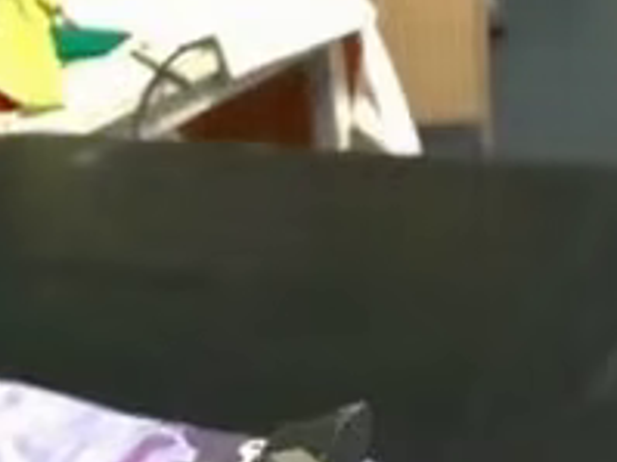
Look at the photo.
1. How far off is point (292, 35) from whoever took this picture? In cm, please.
120.6 centimeters.
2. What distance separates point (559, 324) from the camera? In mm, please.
484 millimeters.
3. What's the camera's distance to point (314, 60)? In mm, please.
1359 millimeters.
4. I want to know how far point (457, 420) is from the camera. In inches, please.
16.9 inches.
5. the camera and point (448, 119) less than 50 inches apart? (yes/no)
No.
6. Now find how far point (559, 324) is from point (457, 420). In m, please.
0.086 meters.
